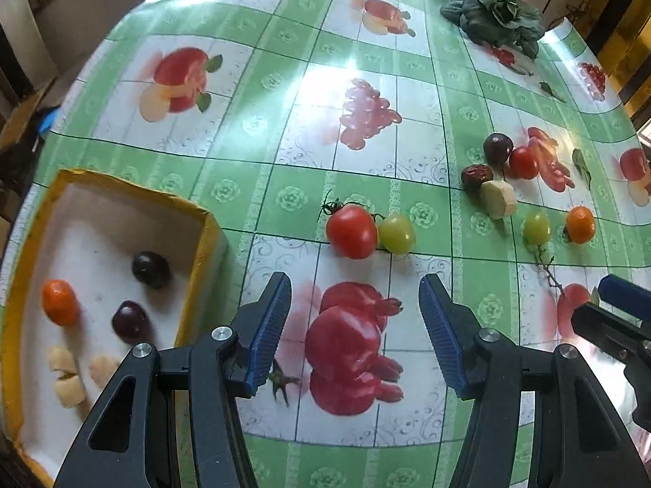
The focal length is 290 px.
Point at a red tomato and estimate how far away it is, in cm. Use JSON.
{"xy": [351, 226], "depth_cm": 17.2}
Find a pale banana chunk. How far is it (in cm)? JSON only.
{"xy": [497, 195], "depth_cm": 19.9}
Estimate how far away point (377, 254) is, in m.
0.19
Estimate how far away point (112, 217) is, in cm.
17.0
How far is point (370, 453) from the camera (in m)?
0.13
